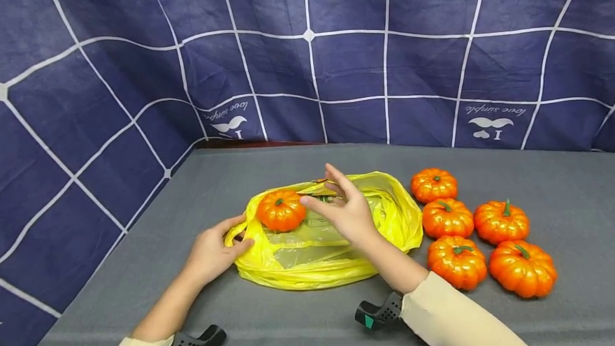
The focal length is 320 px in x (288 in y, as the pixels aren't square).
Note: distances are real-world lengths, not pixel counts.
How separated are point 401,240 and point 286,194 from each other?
0.212 metres

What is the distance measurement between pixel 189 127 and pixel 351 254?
527mm

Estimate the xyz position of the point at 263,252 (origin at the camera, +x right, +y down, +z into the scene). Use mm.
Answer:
(-69, 141, 543)

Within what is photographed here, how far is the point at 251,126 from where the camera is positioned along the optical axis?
0.768 m

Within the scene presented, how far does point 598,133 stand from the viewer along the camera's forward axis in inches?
24.69

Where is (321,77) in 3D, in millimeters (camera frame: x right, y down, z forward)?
(28, -213, 630)

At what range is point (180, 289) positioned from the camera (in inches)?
17.45

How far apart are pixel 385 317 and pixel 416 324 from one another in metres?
0.036

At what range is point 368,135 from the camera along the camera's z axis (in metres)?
0.741

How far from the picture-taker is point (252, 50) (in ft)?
2.101

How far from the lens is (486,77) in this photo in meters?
0.580

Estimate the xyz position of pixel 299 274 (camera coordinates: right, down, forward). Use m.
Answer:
(-0.010, 0.162, 0.487)

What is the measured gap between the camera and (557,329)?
0.416m

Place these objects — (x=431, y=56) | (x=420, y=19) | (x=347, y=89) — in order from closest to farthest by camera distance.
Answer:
(x=420, y=19) → (x=431, y=56) → (x=347, y=89)

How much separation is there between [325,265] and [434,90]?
44.6cm

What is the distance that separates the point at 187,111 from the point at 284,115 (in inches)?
9.60

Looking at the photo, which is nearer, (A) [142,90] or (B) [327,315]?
(B) [327,315]

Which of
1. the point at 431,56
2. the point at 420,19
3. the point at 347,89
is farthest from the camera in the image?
the point at 347,89

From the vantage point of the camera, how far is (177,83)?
0.606 metres

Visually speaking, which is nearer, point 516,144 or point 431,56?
point 431,56

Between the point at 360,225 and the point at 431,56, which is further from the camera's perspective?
the point at 431,56

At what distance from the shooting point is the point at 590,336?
1.322 feet

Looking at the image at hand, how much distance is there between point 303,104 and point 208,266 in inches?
15.93
